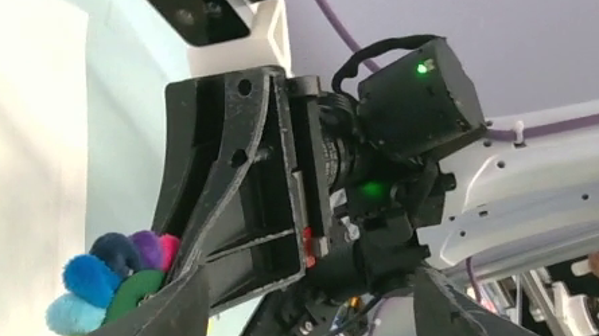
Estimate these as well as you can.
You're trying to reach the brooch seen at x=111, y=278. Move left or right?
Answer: Left.
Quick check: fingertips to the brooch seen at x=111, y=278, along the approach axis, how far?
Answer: Approximately 2 cm.
